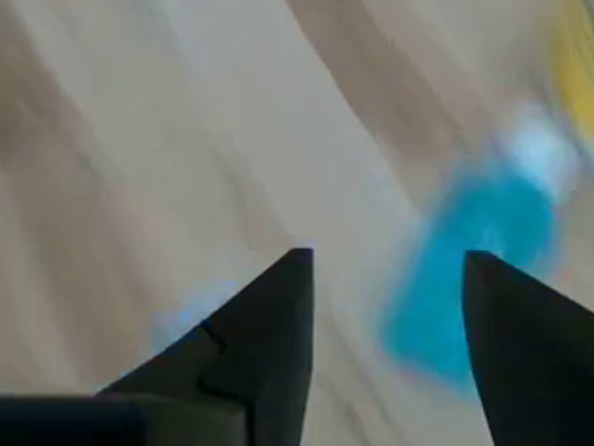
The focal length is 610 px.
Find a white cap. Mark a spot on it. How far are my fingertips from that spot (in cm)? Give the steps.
Where the fingertips would meet: pixel (389, 274), depth ≈ 10.9 cm
White cap: pixel (538, 147), depth ≈ 21.9 cm
Ahead = object depth - fingertip depth = 21.9 - 10.9 = 11.0 cm
Right of the fingertips ≈ 6.4 cm
Down from the fingertips ≈ -2.7 cm
Straight-line distance = √(ahead² + right² + down²) = √(11.0² + 6.4² + (-2.7)²) = 13.0 cm
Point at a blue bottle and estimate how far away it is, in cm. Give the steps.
Position in the image: (508, 189)
Opposite edges: (414, 368), (557, 132)
Apparent span = √((557 - 414)² + (368 - 132)²) = 276 px
Physical span ≈ 9.8 cm
Depth = focal length · physical span / apparent span = 610 · 9.8 / 276 = 21.7 cm
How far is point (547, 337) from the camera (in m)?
0.072
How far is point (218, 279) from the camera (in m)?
0.210
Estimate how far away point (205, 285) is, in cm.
21.0
